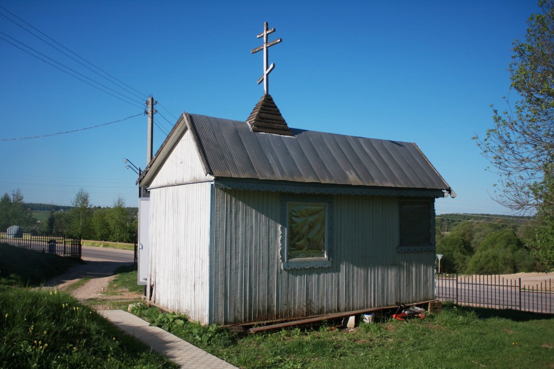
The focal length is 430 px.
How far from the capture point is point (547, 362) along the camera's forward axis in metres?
7.24

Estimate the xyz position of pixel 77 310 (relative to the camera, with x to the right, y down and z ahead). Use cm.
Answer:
(-272, 172, 582)

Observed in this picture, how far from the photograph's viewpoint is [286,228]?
27.9 feet

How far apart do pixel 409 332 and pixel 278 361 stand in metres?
3.52

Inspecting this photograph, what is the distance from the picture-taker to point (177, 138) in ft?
30.2

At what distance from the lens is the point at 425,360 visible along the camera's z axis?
267 inches

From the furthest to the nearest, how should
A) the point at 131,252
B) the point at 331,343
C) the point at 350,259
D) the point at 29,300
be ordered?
the point at 131,252 > the point at 350,259 > the point at 331,343 > the point at 29,300

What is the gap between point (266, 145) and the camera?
30.5ft

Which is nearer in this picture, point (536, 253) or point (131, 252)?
point (536, 253)

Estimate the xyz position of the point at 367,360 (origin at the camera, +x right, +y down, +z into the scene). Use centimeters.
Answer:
(143, 278, 673)

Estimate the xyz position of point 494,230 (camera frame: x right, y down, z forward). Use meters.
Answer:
(28.05, 5.95, 55.03)

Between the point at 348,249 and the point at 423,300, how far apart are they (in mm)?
2932

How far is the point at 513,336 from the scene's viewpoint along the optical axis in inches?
353

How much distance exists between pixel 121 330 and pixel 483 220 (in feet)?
224

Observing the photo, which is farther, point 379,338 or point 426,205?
point 426,205

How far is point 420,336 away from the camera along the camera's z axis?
8484mm

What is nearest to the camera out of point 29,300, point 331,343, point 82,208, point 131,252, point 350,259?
point 29,300

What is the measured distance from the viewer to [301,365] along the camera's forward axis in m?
6.36

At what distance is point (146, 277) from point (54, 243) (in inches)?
656

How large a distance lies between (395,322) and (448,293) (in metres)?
14.2

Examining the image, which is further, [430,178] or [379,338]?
[430,178]

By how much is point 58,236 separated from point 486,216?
68577 mm

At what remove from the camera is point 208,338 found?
23.3ft
